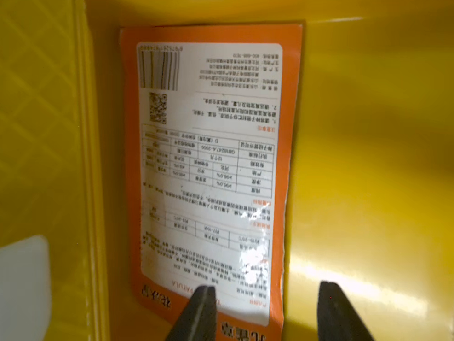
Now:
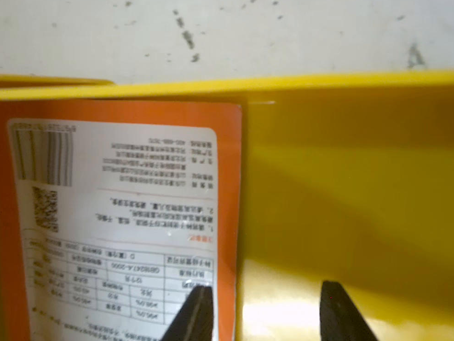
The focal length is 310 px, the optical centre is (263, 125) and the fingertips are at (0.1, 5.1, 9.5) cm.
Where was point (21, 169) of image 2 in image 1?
[143, 80]
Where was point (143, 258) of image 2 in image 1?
[224, 142]
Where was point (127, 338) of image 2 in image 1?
[208, 202]
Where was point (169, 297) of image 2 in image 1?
[240, 172]
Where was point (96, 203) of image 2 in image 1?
[194, 102]
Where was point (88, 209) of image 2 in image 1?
[187, 106]
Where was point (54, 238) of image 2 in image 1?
[163, 128]
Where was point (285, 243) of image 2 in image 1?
[329, 129]
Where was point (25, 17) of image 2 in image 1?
out of view
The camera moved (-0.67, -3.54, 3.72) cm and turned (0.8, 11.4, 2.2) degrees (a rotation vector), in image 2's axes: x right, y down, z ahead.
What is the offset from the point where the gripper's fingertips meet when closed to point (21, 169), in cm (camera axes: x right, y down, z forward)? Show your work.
In image 1: (143, 80)
Lens distortion: small, but non-square pixels can throw off triangulation
Depth ~ 13.0 cm
Right of the camera ~ -10.2 cm
Down from the camera ~ 1.7 cm
Offset = (right, down, depth) - fingertips = (-10.2, 1.7, 13.0) - (0.1, 5.1, 9.5) = (-10.3, -3.4, 3.5) cm
Between the fingers? no
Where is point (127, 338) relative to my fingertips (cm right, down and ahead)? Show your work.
In image 1: (208, 202)
Lens distortion: small
Without the rotation = (208, 202) rotated by (-0.8, -11.4, -2.2) degrees = (144, 215)
Shift in y = 215 - 338 = -123 px
Pixels from centre = 215 - 125 = 90 px
Depth = (focal length * move down - pixels from centre * move ahead) / shift = (310 * (-3.54) - 90 * 3.72) / (-123) = (-1097.4 - 334.8) / (-123) = -1432.2 / (-123) = 11.6 cm
Right of the camera ~ -5.2 cm
Down from the camera ~ 7.4 cm
Offset = (right, down, depth) - fingertips = (-5.2, 7.4, 11.6) - (0.1, 5.1, 9.5) = (-5.3, 2.3, 2.1) cm
Between the fingers? no
